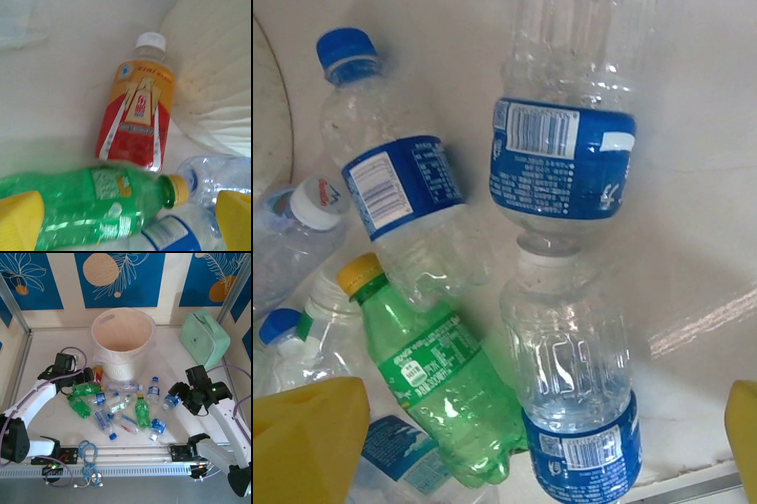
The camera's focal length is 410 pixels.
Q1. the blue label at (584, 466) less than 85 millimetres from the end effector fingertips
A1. No

